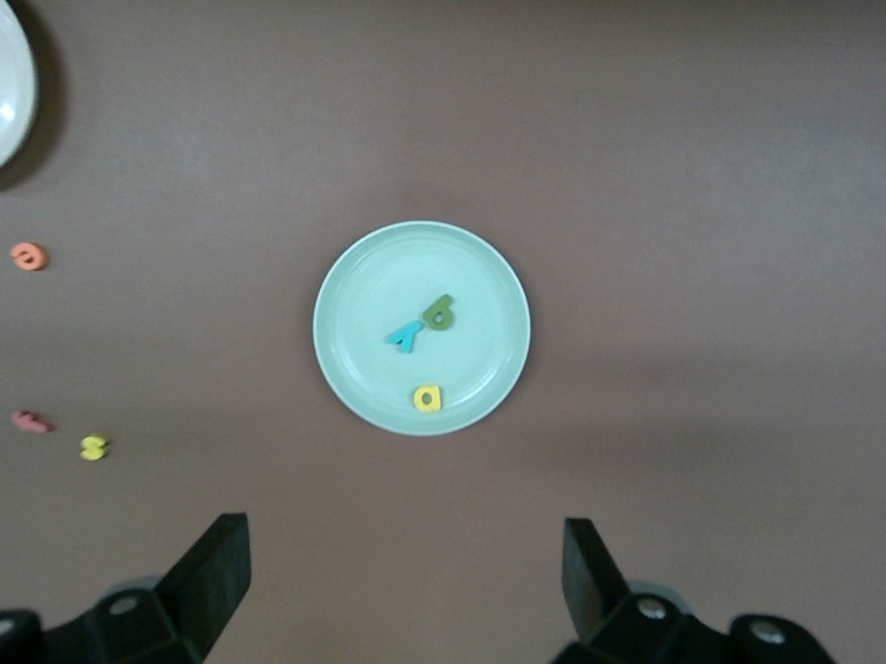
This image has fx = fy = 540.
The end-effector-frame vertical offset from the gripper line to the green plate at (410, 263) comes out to 8.6cm up.
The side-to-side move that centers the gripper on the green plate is 1.9cm left.
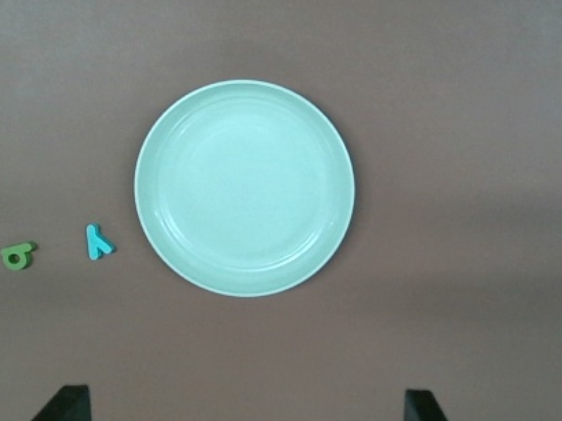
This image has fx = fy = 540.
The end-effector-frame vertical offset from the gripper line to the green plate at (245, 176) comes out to 4.9cm up.
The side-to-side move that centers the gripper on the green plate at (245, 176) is 2.4cm left.
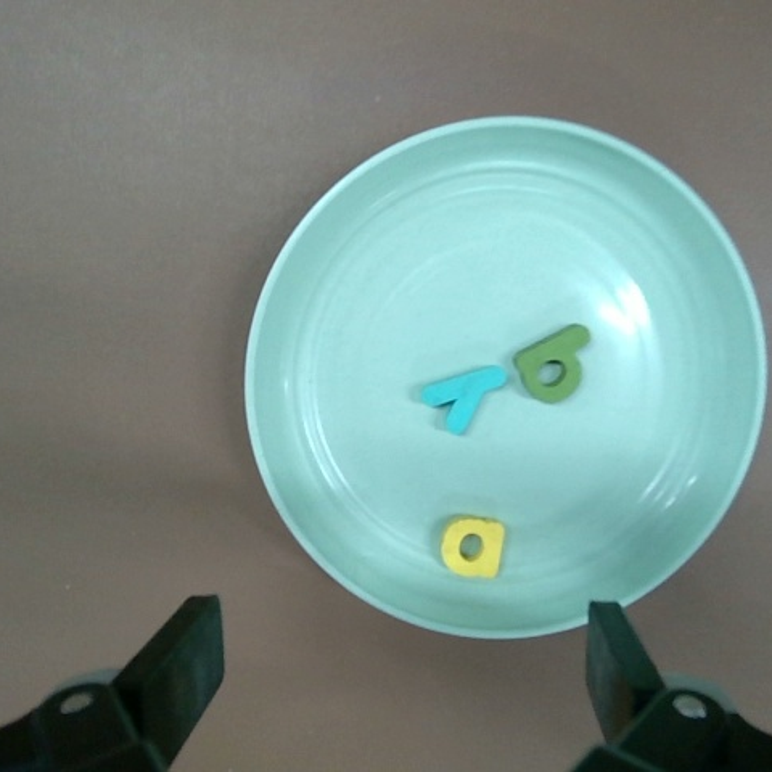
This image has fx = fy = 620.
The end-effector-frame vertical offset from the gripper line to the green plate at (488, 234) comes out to 11.0cm up.
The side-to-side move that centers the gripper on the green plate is 2.6cm right.
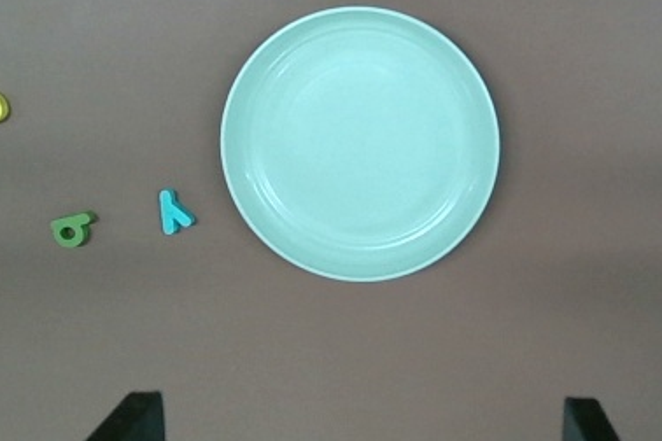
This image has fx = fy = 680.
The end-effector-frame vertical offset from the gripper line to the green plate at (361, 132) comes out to 4.5cm up.
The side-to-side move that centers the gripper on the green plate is 2.5cm left.
